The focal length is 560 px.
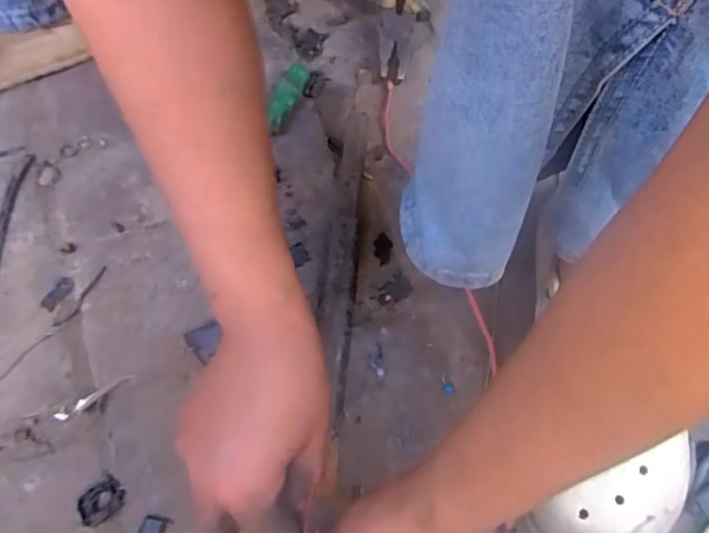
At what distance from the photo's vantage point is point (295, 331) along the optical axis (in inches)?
11.68

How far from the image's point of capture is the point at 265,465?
293 mm

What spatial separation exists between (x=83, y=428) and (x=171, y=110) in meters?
0.286

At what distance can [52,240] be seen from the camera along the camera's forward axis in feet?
1.604

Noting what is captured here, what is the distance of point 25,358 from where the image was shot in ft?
1.523

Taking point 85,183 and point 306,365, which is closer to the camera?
point 306,365

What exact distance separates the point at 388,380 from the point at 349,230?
114 mm

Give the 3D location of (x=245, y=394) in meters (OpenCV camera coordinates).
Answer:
(-0.054, 0.064, 0.297)

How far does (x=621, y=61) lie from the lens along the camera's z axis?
19.5cm

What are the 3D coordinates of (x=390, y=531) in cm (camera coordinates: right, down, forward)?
(1.8, 12.0, 26.6)

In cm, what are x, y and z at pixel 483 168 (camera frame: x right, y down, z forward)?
(5.3, -4.0, 22.4)

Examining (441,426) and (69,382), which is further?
(69,382)

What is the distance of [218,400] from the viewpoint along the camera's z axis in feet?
0.996

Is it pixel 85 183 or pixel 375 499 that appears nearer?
pixel 375 499

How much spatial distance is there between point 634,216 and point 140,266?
15.60 inches

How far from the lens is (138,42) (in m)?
0.248

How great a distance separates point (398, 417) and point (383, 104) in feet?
0.858

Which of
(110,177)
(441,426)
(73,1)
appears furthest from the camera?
(110,177)

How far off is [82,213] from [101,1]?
281 millimetres

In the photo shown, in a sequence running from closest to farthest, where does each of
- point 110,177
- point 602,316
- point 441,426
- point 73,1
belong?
point 602,316, point 73,1, point 441,426, point 110,177

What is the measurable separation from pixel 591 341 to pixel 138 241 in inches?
15.60

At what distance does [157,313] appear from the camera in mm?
460

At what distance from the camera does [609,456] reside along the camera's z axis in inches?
7.38
